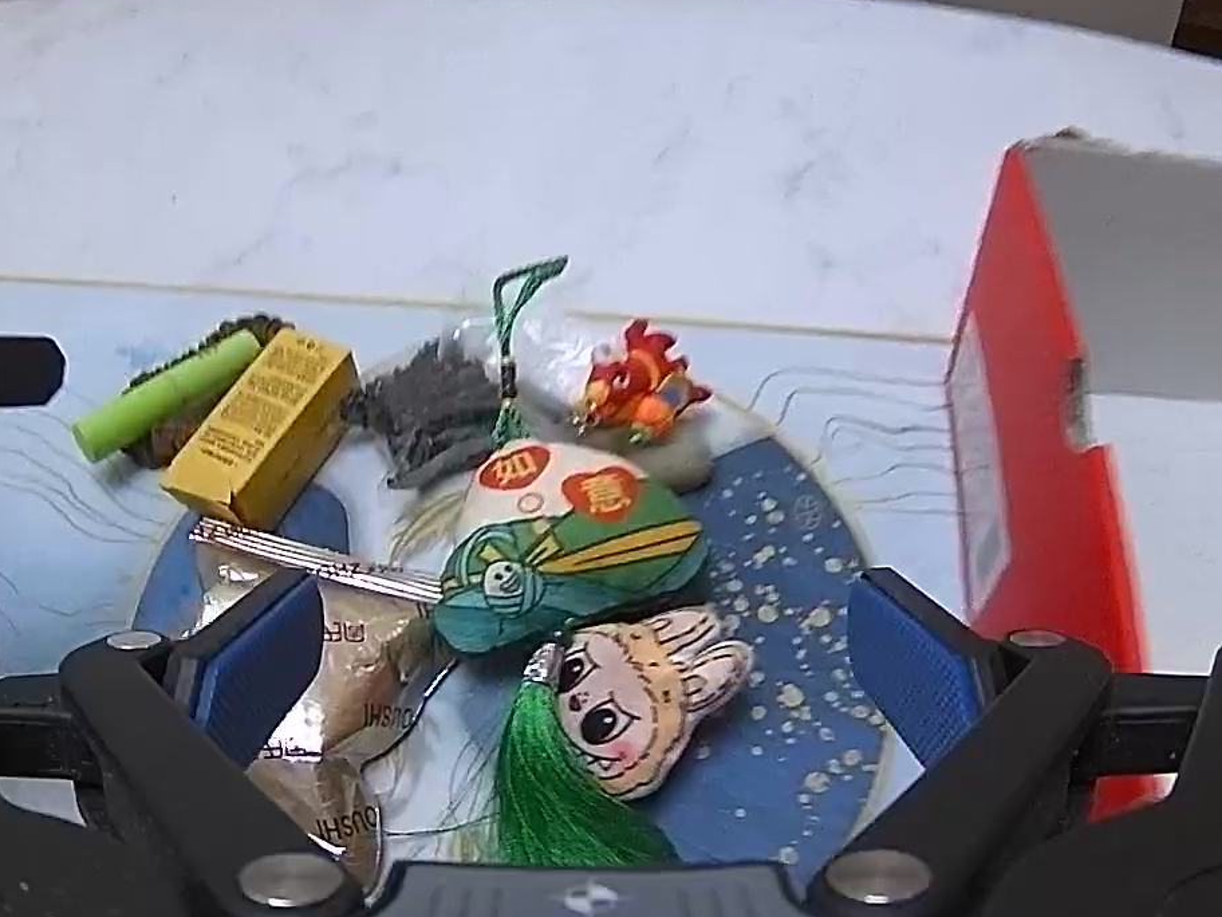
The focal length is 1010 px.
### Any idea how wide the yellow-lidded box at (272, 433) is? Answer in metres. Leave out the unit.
0.041

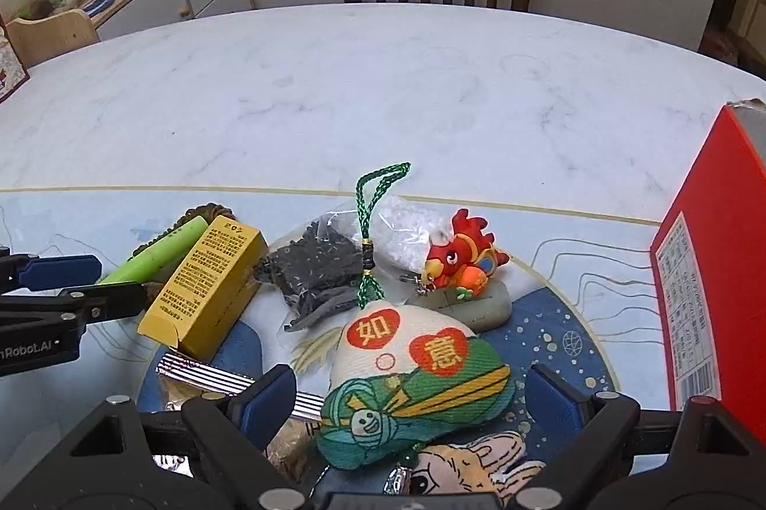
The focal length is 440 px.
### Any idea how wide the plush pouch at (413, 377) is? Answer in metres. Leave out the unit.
0.066

